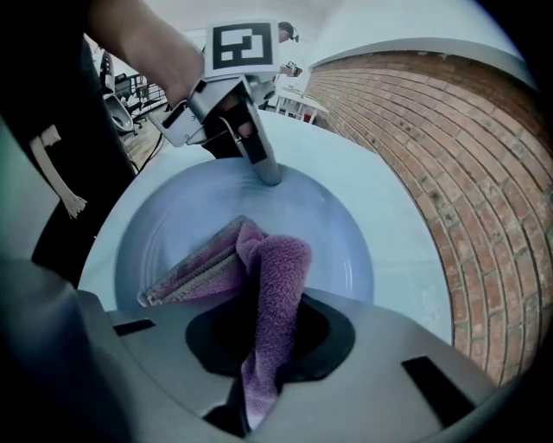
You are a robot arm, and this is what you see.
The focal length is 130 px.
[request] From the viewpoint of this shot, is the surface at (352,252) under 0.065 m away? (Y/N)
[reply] N
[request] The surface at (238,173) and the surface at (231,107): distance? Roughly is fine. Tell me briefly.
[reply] Looks like 0.07 m.
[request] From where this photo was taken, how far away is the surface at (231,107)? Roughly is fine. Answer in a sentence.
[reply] That's 0.10 m.
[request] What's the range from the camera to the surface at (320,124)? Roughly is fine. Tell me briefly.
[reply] Approximately 1.37 m.
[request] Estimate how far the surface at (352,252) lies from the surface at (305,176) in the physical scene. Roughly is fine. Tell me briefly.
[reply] About 0.12 m.
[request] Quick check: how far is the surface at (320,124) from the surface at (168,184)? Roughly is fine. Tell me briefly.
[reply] About 1.83 m, straight-line.
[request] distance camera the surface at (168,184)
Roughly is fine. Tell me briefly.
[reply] Approximately 0.12 m.
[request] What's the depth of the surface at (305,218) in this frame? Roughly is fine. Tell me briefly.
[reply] Depth: 0.17 m.
